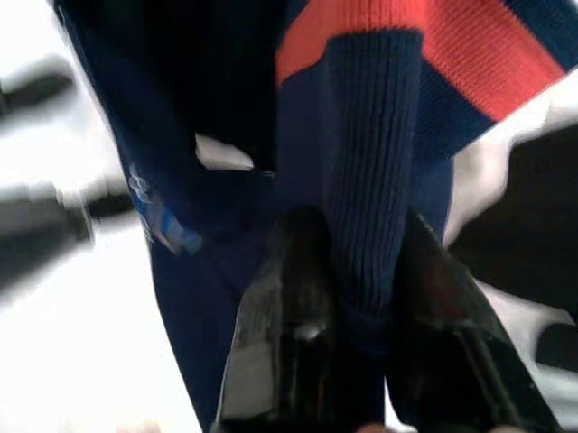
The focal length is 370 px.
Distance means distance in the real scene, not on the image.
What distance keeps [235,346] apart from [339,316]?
18 millimetres

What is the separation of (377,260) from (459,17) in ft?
0.171

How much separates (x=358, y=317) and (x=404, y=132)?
0.105 ft

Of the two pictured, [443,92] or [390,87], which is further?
[443,92]

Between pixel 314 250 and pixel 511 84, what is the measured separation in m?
0.056

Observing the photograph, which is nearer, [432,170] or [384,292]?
[384,292]

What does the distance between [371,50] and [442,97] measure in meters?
0.029

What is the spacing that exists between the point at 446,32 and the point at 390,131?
3.2 centimetres

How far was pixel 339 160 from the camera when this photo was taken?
61 mm

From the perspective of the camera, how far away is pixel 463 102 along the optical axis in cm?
7.8

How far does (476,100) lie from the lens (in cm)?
7.8

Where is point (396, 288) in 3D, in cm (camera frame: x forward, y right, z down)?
(6.1, 1.8, 1.3)

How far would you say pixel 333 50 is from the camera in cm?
6.1

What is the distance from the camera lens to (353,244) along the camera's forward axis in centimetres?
6.0

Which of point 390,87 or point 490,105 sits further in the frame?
point 490,105

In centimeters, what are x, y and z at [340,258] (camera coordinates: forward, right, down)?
(6.2, 0.9, 0.8)

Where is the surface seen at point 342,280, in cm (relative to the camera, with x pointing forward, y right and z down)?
(6.2, 0.9, 1.2)

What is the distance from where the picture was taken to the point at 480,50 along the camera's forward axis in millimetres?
73

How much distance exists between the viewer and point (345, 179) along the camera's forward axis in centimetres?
6.1

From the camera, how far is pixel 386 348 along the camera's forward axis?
0.063m

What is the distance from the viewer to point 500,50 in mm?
72
